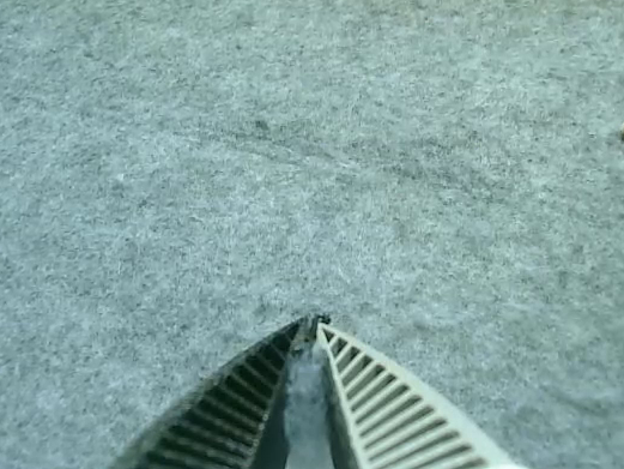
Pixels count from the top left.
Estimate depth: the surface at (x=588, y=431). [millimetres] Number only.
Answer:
149
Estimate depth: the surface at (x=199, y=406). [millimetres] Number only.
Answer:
99
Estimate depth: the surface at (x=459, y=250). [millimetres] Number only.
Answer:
183
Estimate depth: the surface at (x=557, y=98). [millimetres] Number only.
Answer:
208
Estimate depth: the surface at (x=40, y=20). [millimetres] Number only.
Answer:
282
